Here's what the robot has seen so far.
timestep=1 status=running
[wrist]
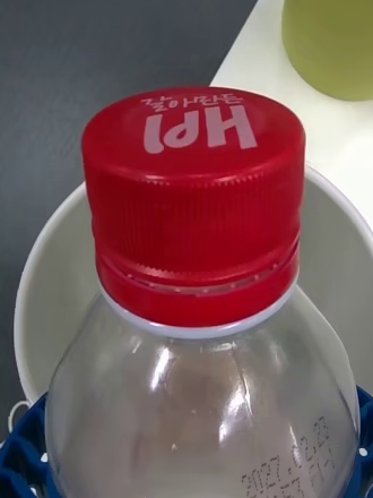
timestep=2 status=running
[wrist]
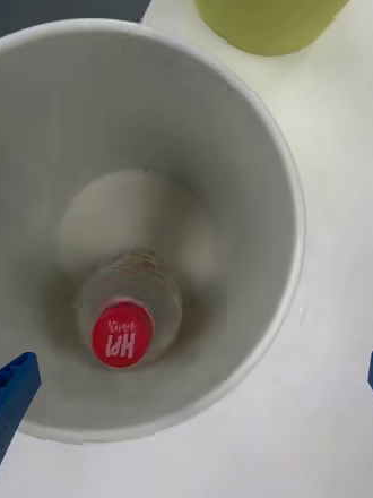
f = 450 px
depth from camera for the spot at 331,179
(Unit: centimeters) 45.2 centimetres
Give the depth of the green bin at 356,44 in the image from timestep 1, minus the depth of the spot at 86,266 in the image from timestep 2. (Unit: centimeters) -12.8 centimetres
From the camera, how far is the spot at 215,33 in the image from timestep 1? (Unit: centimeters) 114.6 centimetres
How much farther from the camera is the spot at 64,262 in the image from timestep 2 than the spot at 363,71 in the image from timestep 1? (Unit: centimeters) 8.0 centimetres
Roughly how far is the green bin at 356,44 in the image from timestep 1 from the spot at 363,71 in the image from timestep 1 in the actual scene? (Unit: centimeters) 5.0 centimetres
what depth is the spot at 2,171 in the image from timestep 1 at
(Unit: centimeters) 121.8 centimetres
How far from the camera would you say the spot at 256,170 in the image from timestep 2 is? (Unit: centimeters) 25.9 centimetres
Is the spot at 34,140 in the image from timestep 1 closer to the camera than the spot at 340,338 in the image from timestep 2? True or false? False
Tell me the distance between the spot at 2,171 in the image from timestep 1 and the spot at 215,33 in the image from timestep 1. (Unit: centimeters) 67.8 centimetres
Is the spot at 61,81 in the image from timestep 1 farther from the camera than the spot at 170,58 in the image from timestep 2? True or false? True
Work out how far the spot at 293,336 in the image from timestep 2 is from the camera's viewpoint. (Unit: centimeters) 44.2 centimetres
